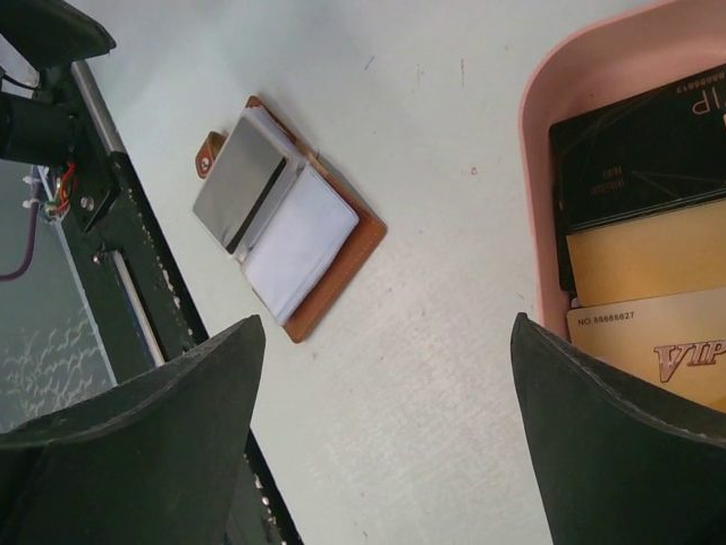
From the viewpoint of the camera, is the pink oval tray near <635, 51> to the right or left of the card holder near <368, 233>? right
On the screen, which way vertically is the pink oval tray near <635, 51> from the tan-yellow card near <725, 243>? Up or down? up
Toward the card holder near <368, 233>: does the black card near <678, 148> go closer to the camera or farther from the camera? farther
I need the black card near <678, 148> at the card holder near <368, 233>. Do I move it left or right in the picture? left
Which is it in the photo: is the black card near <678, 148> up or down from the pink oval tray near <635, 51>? down
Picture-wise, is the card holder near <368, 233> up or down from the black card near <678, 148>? down
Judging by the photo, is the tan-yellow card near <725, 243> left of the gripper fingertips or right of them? right
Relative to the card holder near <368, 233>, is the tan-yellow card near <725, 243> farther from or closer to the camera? closer
